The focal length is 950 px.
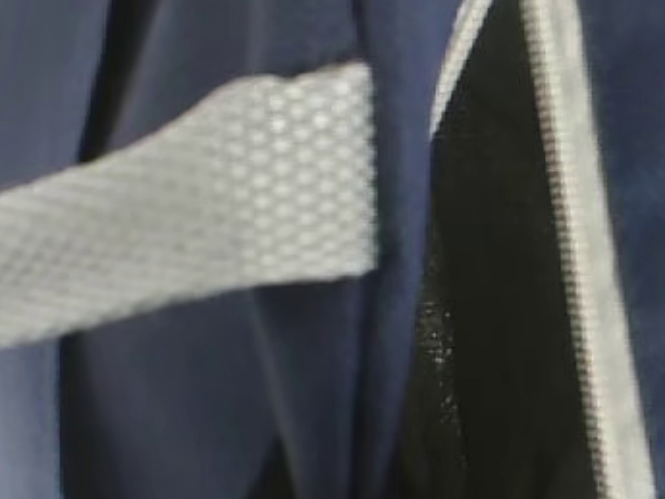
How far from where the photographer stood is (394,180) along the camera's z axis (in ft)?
0.319

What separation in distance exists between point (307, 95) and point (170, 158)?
0.016 metres

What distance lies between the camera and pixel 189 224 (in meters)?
0.098

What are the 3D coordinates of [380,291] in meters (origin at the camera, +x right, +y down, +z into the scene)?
(0.005, 0.004, 0.097)

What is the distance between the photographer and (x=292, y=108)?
9.6 centimetres

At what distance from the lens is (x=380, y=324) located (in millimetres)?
97

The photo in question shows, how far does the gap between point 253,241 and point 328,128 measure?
0.014m

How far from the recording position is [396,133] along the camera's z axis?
0.318 feet

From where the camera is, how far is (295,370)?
99 millimetres

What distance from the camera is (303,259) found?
0.320ft

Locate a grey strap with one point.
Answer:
[87,239]

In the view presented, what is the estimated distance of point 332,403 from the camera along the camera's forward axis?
0.098 meters

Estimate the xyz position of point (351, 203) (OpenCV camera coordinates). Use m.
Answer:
(0.002, -0.005, 0.097)
